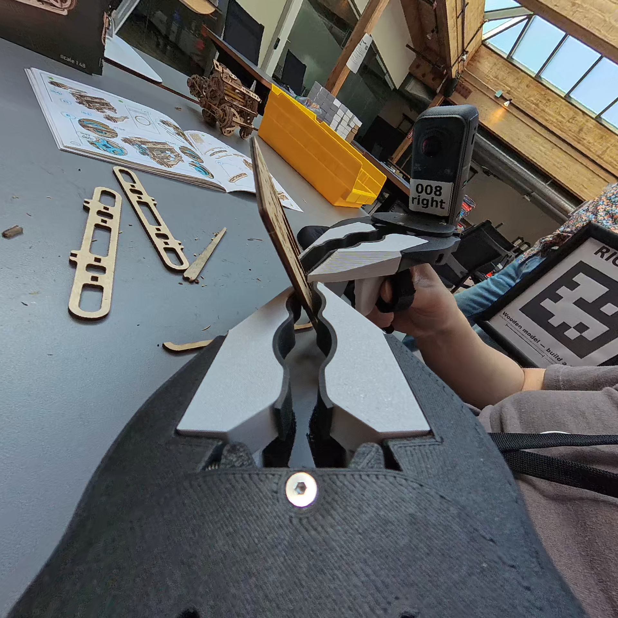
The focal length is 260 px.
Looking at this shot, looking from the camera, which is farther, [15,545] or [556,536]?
[556,536]

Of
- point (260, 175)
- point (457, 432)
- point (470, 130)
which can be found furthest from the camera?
point (470, 130)

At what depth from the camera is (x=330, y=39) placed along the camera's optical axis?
4.814 meters

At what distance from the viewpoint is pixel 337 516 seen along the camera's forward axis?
4.7cm

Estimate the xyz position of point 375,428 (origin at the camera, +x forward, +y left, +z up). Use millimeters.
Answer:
(64, -17, -30)

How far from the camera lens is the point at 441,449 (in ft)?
0.198

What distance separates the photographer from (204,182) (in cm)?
29.9

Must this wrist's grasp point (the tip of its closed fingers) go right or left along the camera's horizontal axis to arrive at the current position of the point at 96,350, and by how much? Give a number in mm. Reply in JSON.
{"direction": "left", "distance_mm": 105}

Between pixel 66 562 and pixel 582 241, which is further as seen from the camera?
pixel 582 241

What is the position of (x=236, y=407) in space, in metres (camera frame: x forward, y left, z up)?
(0.070, 0.020, -0.027)

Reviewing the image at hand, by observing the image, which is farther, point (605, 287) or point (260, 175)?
point (605, 287)

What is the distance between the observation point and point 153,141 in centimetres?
28.7

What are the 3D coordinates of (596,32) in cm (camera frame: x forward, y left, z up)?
(270.1, -300.0, 287.9)

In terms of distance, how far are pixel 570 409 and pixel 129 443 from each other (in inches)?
12.00

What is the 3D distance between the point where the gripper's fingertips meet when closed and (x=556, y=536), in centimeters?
21.2

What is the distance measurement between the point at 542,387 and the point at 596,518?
166 mm

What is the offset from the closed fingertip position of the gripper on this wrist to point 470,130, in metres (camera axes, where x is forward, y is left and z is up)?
(0.037, -0.119, 0.116)

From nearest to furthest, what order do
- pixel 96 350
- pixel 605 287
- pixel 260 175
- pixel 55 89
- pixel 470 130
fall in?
pixel 260 175 → pixel 96 350 → pixel 470 130 → pixel 55 89 → pixel 605 287

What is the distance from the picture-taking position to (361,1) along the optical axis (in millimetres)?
4662

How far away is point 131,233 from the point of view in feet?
0.629

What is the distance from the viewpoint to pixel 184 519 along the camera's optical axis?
0.046m

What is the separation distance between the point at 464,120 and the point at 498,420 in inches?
9.88

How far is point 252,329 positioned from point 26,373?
99 mm

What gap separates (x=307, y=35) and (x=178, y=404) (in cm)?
656.9

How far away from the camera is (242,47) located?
2413 mm

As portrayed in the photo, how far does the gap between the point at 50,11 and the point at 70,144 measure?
199 millimetres

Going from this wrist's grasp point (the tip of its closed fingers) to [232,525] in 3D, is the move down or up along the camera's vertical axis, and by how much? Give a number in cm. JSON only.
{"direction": "down", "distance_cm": 5.2}
